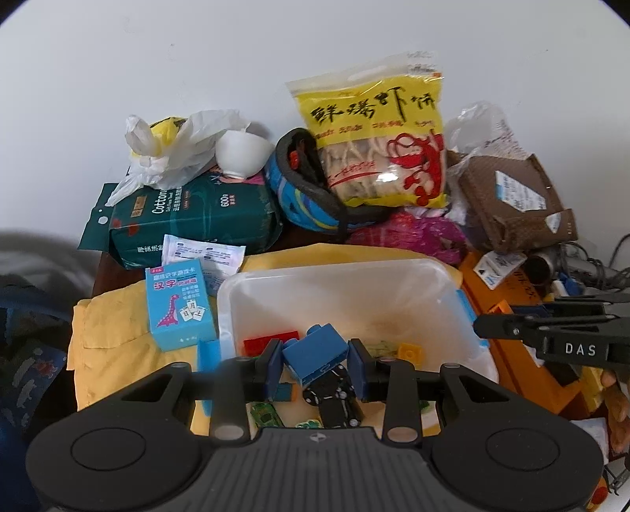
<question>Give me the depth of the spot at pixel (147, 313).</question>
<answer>That's 36.5 cm.</answer>
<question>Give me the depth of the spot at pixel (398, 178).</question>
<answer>That's 45.4 cm.</answer>
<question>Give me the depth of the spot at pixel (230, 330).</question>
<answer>That's 25.2 cm.</answer>
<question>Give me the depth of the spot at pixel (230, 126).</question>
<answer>That's 40.3 cm.</answer>
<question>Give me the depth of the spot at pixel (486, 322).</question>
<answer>That's 18.7 cm.</answer>
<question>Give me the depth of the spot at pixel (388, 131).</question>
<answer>That's 43.7 cm.</answer>
